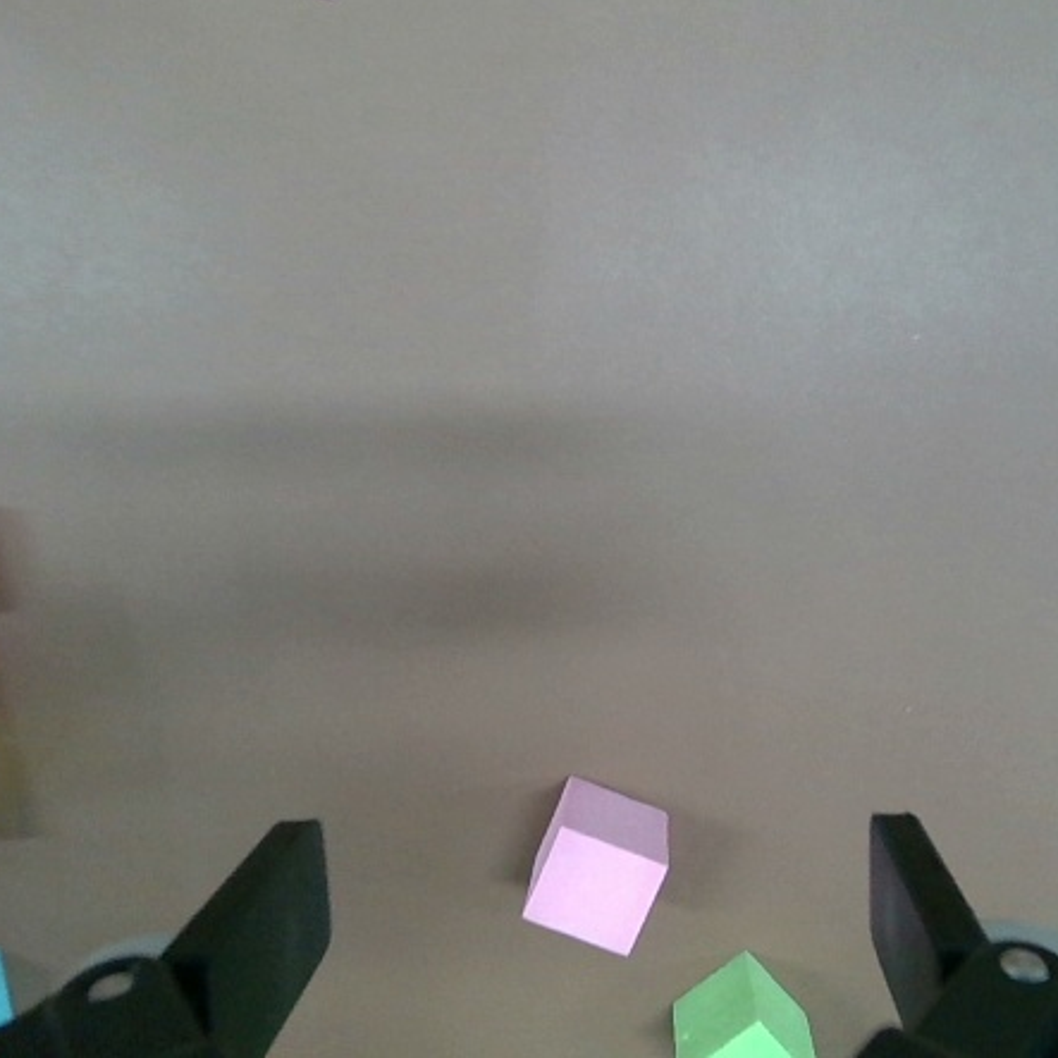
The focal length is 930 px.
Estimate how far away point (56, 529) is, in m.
0.521
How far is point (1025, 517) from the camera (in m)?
0.514
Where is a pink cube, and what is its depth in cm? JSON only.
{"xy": [595, 870], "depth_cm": 49.3}
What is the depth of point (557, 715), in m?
0.538
